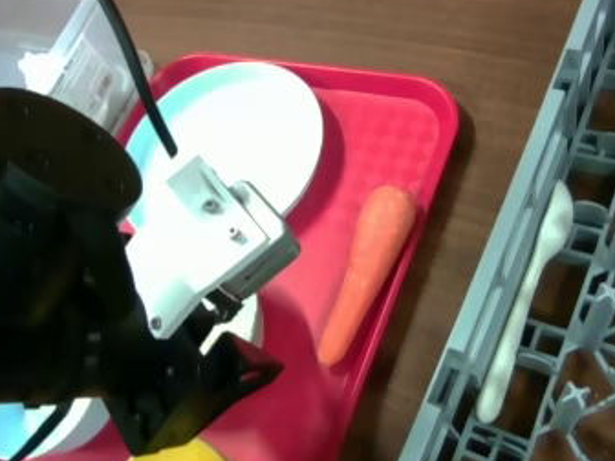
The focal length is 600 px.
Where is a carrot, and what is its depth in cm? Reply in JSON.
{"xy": [387, 211], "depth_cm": 40.2}
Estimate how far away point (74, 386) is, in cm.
24.4
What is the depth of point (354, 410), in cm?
39.0
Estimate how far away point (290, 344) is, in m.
0.423
